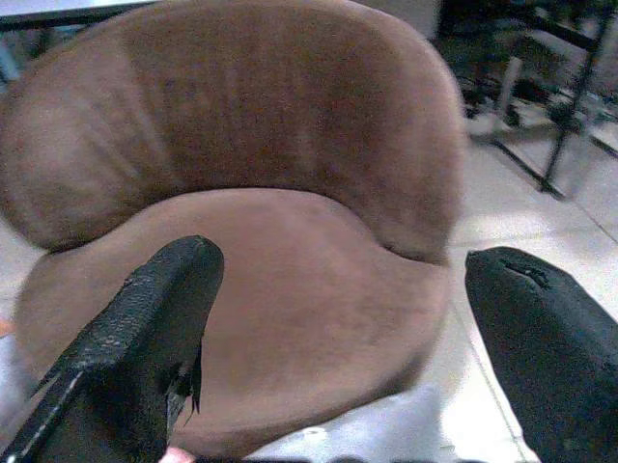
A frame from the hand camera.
Going straight from the surface at column 206, row 190 to the surface at column 394, row 356 covers 554 mm.
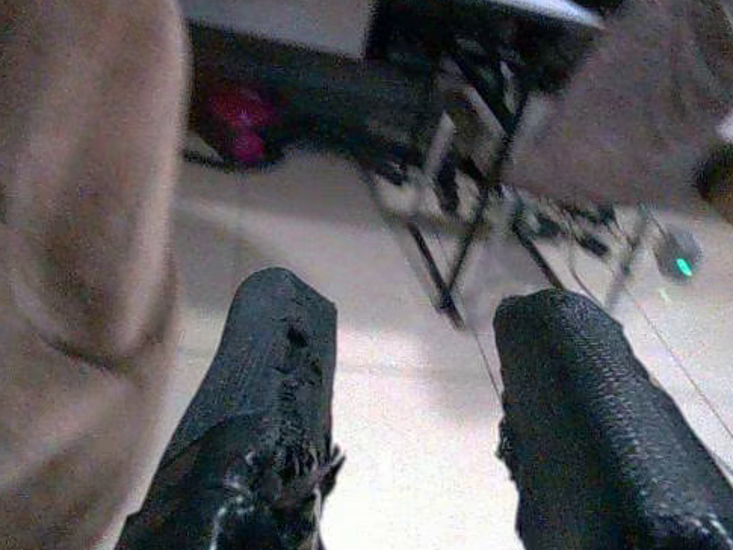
Going straight from the surface at column 162, row 366 to the surface at column 717, row 26 covers 947 mm.
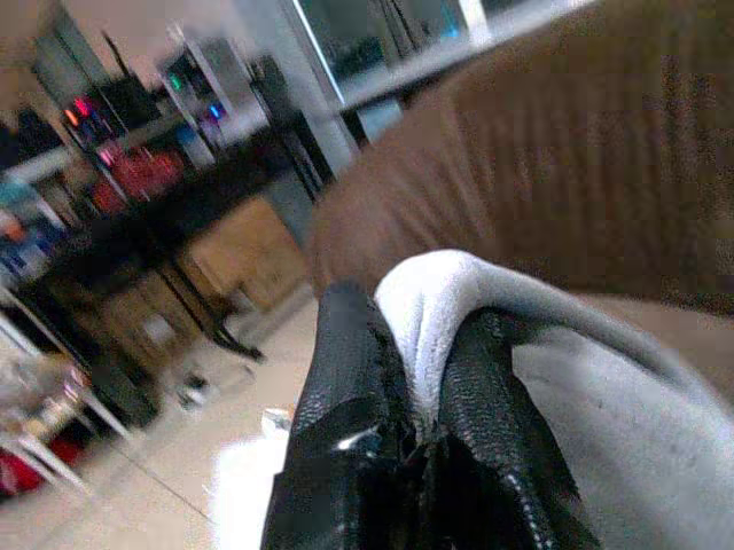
Going straight from the surface at column 522, row 334 to the surface at column 401, row 342 covers 38 mm.
